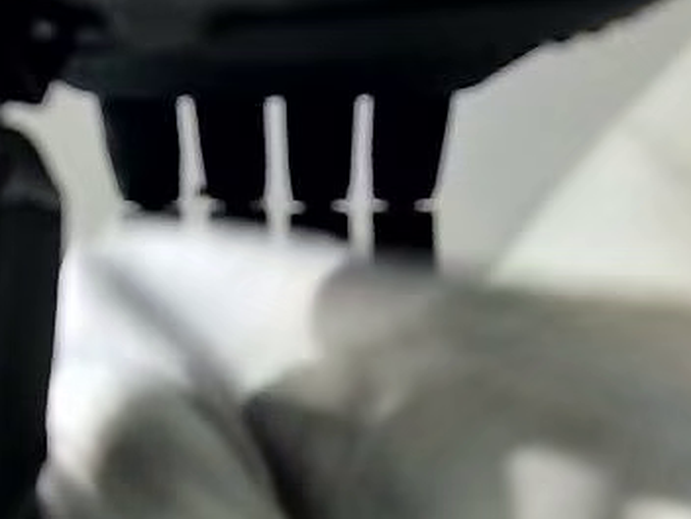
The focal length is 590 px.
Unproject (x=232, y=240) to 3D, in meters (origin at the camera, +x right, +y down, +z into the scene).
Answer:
(-0.018, -0.003, 0.095)

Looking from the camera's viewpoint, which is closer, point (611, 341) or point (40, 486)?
point (40, 486)

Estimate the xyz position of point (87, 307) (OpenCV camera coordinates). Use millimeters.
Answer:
(-42, 8, 94)

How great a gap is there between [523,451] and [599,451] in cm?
1.8

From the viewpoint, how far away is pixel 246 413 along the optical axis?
0.344 feet

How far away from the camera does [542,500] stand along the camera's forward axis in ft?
0.36

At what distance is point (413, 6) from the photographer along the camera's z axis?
0.224 feet

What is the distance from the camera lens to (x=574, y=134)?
49.4 centimetres

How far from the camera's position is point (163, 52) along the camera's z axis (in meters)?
0.07

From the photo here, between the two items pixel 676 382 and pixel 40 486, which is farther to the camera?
pixel 676 382

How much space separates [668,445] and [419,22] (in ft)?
0.35

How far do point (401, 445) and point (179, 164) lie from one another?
0.06 meters

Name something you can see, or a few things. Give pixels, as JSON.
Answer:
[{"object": "pale cloth", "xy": [264, 516]}]

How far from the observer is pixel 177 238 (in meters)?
0.09

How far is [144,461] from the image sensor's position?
0.09m

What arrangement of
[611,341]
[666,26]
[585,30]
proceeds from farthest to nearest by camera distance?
[666,26], [611,341], [585,30]

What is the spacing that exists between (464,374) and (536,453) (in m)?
0.02

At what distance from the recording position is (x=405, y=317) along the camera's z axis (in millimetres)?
110
